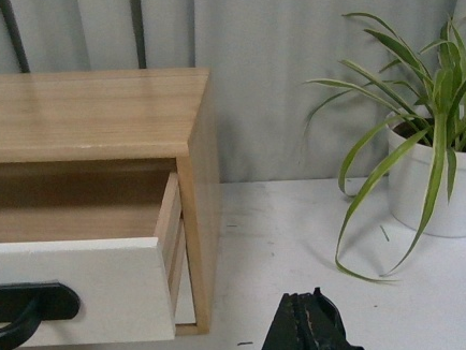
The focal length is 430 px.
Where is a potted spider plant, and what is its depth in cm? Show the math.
Position in the image: (464, 144)
Opposite edges: (446, 20), (448, 235)
Apparent size = sqrt((448 - 446)^2 + (235 - 20)^2) = 215 px
Actual size ≈ 30.2 cm
Depth = focal length * actual size / apparent size = 430 * 30.2 / 215 = 60.4 cm
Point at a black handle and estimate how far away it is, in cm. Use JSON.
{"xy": [46, 302], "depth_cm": 25.5}
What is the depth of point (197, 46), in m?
0.599
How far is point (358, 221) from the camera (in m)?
0.635
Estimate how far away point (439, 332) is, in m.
0.448
